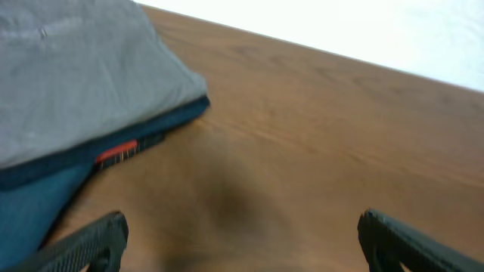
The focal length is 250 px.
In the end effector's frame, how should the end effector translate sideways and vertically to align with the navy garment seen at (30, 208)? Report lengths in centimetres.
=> left: 20.1 / down: 9.0
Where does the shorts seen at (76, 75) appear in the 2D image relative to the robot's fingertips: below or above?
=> above
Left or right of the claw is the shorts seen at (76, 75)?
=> left
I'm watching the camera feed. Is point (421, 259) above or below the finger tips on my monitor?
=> below
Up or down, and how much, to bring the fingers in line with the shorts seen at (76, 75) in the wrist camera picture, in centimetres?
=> up: 2.0
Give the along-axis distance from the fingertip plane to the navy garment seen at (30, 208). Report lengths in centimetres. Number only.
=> 10.5
